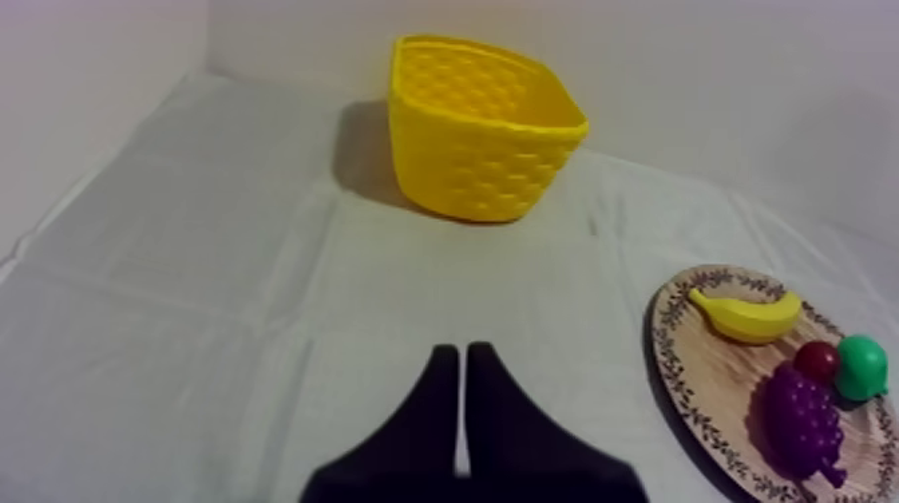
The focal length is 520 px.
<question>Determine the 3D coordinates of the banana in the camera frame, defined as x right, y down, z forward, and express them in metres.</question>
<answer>(0.289, 0.065, 0.427)</answer>
